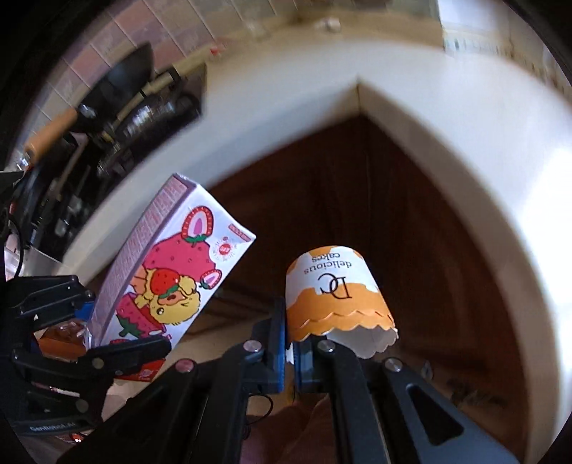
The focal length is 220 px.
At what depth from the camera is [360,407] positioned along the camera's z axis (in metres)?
0.046

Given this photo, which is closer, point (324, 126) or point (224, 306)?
point (324, 126)

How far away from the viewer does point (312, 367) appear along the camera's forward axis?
7.0 cm

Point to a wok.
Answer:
[132, 79]

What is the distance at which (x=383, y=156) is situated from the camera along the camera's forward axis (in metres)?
0.209

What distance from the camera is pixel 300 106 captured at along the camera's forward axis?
0.156 metres

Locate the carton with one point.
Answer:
(172, 278)

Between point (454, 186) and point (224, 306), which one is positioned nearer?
point (454, 186)

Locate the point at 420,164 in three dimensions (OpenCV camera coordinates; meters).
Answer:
(0.105, -0.063, 0.141)

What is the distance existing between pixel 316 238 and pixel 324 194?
135 mm

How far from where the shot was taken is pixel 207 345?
0.886 meters

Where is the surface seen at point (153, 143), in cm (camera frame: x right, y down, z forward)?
(-18.2, -13.7, 23.3)

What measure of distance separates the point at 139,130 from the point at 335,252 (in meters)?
0.377

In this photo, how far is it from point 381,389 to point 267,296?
1.974 ft

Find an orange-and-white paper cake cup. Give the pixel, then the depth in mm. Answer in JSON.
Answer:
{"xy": [336, 296], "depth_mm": 95}

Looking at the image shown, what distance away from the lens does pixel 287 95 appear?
6.59 inches

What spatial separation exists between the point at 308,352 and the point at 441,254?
0.189 metres

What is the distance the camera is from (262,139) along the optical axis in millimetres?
173

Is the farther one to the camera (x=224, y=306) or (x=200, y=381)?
(x=224, y=306)

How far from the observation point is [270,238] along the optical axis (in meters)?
0.358
